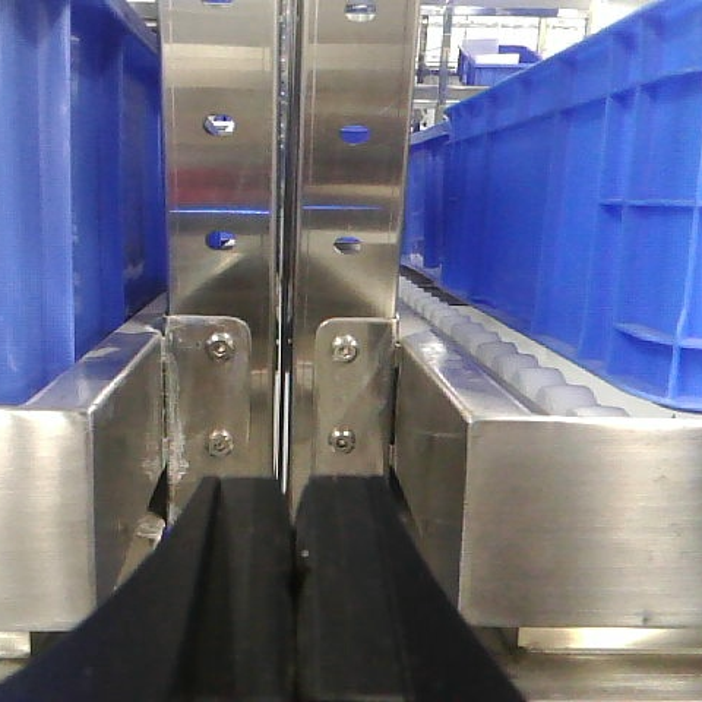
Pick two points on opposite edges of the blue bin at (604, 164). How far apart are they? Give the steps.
Physical span: about 15.7 cm
Edge pixels: (604, 31), (604, 376)
Apparent span = 376 - 31 = 345 px
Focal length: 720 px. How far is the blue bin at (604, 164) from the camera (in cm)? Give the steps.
Distance = focal length * physical span / apparent span = 720 * 15.7 / 345 = 32.8 cm
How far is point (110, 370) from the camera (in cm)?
26.9
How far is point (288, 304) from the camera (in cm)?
32.1
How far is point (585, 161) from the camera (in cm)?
35.1
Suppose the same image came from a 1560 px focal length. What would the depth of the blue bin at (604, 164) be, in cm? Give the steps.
Distance = focal length * physical span / apparent span = 1560 * 15.7 / 345 = 71.0 cm
